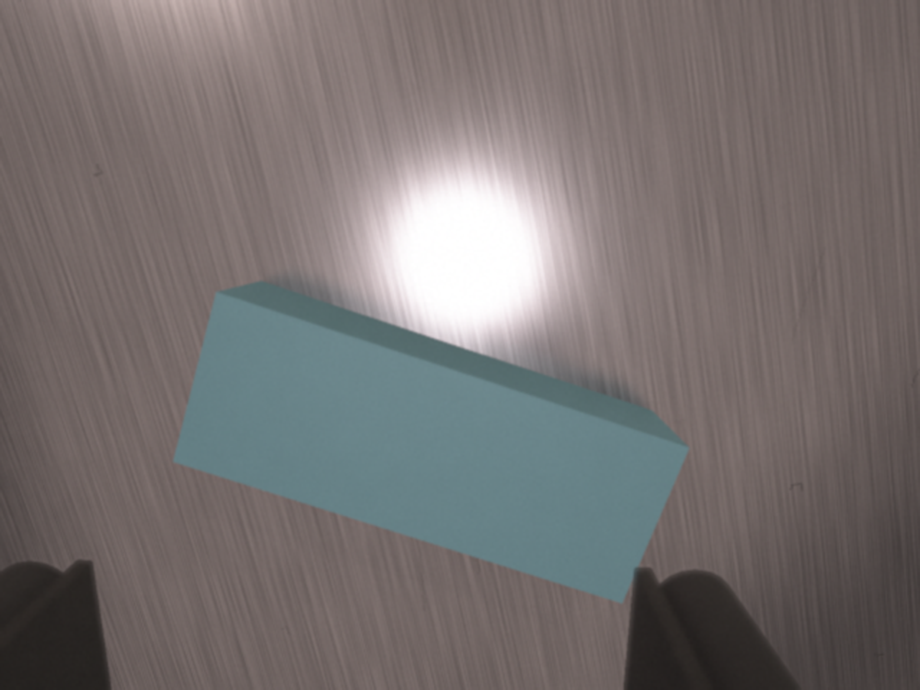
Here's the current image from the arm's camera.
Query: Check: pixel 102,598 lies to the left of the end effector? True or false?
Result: true
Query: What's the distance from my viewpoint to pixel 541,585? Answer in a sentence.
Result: In this image, the depth of pixel 541,585 is roughly 16.3 centimetres.
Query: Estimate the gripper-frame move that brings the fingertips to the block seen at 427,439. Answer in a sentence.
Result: To touch the block seen at 427,439, the robot must shift its gripper 0.5 centimetres right, 0.4 centimetres up and 5.6 centimetres forward.
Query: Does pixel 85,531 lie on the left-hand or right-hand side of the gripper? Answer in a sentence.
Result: Aligning the TCP with pixel 85,531 requires a shift to the left.
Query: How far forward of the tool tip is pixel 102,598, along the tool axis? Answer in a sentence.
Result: The remaining forward travel before the fingers are even with pixel 102,598 is 8.1 centimetres.
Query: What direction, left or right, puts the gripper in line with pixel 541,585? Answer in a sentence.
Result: In the photo, pixel 541,585 is found to the right of the gripper.
